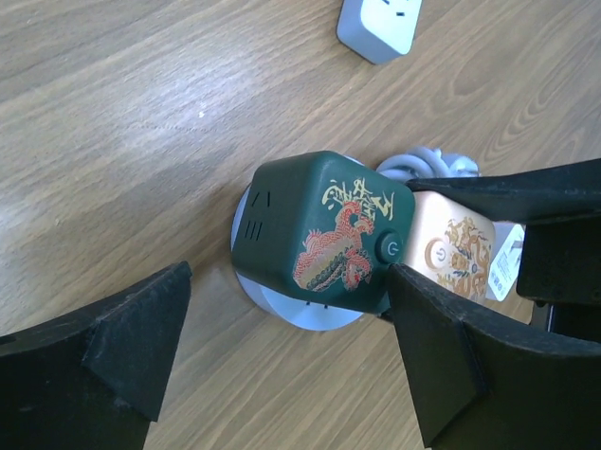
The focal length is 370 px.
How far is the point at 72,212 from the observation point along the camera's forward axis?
16.8 cm

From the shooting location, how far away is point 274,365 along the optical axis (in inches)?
8.90

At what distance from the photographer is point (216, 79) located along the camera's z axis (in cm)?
20.0

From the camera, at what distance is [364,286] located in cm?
14.5

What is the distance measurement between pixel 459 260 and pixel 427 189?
36mm

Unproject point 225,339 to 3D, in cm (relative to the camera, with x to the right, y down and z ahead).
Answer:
(-4.3, 6.5, 20.9)

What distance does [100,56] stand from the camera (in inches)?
6.73

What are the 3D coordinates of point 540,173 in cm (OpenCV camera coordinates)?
(10.1, -2.2, 15.5)

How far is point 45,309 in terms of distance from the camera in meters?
0.16

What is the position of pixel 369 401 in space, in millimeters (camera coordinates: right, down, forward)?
(51, 130, 270)

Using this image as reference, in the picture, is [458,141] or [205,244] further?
[458,141]

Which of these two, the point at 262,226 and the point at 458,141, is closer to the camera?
the point at 262,226

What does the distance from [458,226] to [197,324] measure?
0.466 feet

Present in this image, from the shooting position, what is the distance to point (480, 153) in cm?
32.6

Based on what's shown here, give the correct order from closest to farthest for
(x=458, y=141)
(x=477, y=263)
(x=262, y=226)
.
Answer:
(x=262, y=226) < (x=477, y=263) < (x=458, y=141)

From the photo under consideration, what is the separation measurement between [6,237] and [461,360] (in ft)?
0.58

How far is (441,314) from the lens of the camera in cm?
9.4

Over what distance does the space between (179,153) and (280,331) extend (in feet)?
0.39

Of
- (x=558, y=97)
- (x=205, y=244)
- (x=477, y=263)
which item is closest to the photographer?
(x=477, y=263)

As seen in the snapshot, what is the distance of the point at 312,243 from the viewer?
13.0 centimetres

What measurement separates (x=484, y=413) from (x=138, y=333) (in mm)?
89

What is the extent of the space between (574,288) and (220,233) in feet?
0.58
